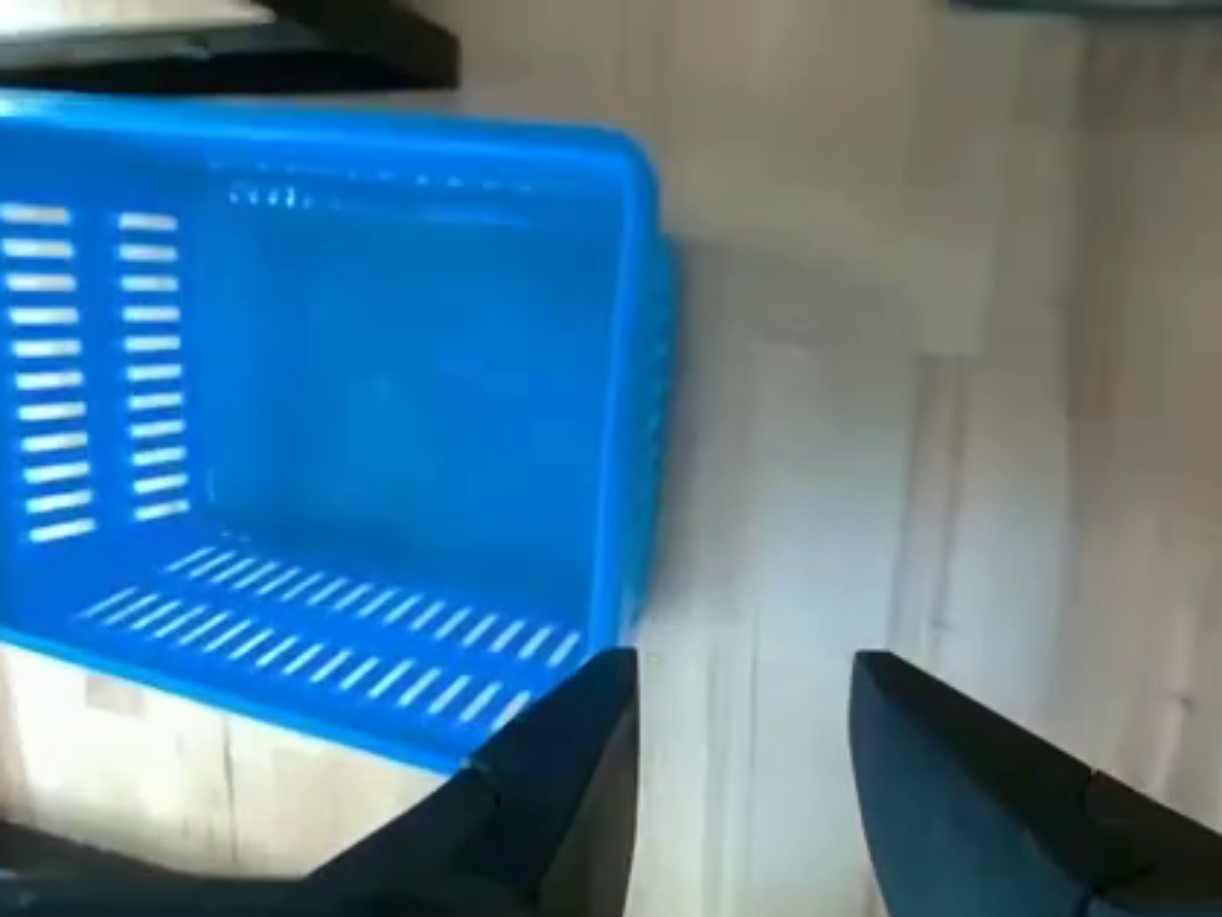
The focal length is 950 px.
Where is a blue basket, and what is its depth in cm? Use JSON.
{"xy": [309, 318], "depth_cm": 22.9}
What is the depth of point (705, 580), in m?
0.22
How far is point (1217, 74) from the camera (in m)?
0.16
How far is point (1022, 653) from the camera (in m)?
0.20
